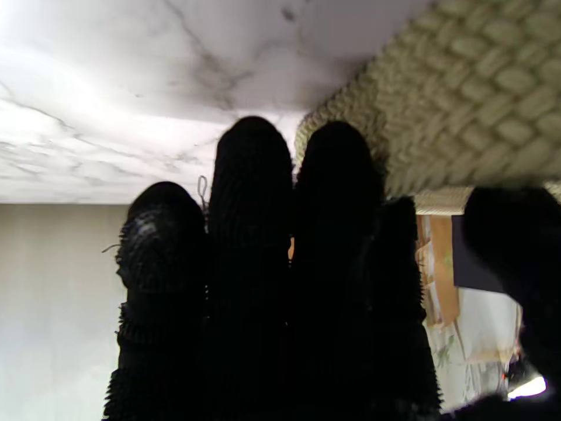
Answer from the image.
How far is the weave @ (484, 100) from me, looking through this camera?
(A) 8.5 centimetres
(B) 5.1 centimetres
B
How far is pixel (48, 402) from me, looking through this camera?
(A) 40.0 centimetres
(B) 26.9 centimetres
A
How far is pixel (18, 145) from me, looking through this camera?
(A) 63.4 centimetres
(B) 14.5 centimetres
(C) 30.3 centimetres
B
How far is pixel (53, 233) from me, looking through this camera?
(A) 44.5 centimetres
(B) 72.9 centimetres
A
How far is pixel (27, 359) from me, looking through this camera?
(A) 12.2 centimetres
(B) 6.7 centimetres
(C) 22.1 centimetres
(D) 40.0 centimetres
D
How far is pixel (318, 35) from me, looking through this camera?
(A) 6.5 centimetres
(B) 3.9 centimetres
A
